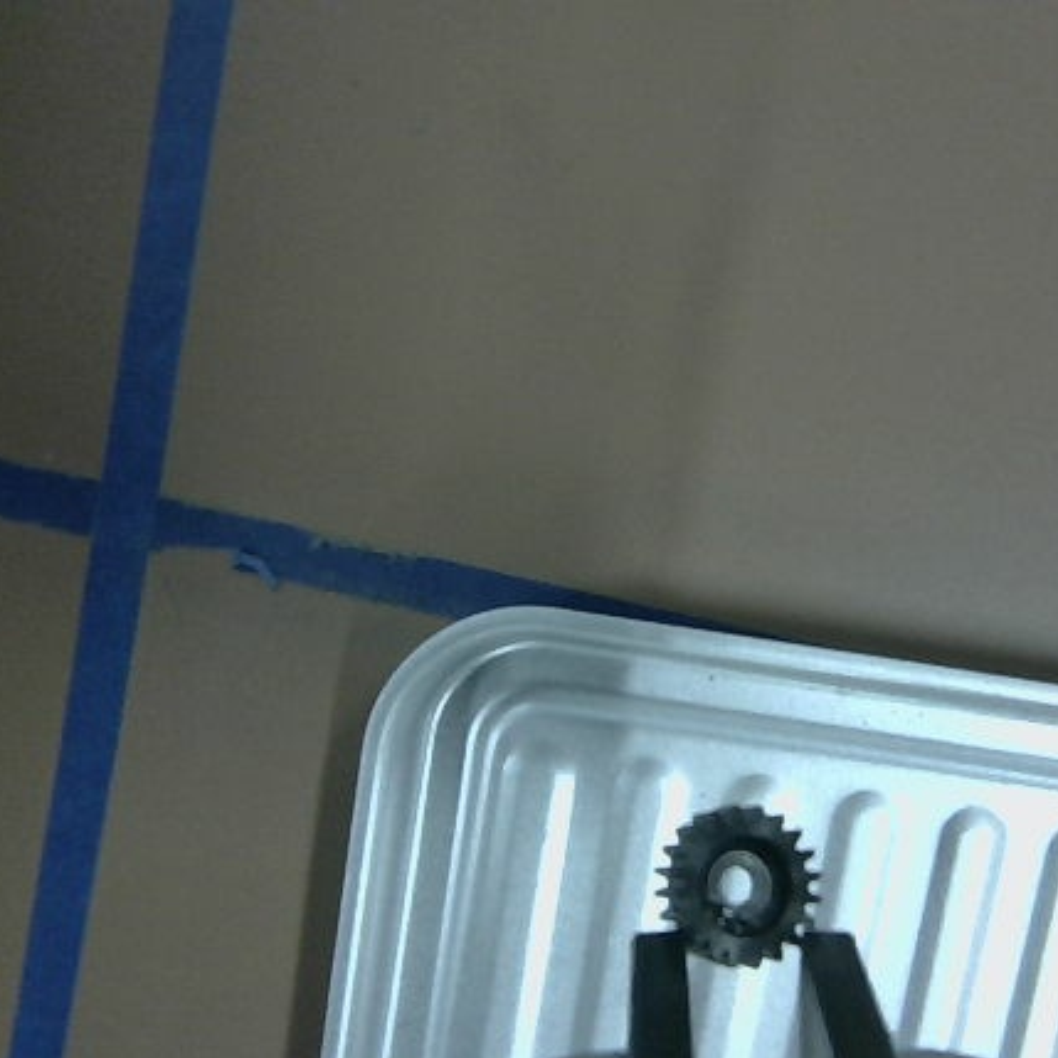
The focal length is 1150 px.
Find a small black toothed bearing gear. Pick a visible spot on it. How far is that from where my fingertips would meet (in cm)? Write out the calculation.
Where the fingertips would meet: pixel (742, 1004), depth ≈ 16.0 cm
Small black toothed bearing gear: pixel (738, 881), depth ≈ 16.4 cm
Ahead = object depth − fingertip depth = 16.4 − 16.0 = 0.4 cm
Right of the fingertips ≈ 0.0 cm
Down from the fingertips ≈ -1.6 cm
Straight-line distance = √(ahead² + right² + down²) = √(0.4² + 0.0² + (-1.6)²) = 1.6 cm
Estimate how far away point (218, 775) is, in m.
0.207
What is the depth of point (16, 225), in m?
0.193
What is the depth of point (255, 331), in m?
0.196
